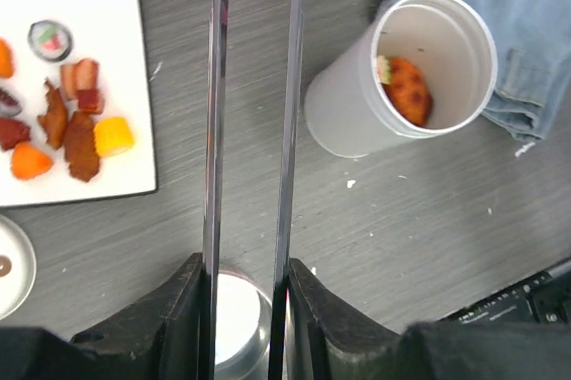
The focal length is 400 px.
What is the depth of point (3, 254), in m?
0.36
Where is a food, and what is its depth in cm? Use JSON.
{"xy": [82, 150], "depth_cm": 37.1}
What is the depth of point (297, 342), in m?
0.10
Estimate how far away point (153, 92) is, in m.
0.41
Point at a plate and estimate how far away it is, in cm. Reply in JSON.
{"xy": [127, 86], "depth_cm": 38.7}
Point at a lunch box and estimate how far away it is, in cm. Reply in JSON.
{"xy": [349, 106], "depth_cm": 33.7}
